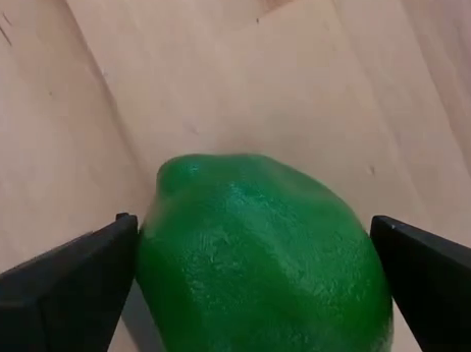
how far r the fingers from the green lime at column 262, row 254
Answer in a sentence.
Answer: The green lime at column 262, row 254 is located 3.2 cm from the end effector's fingertips.
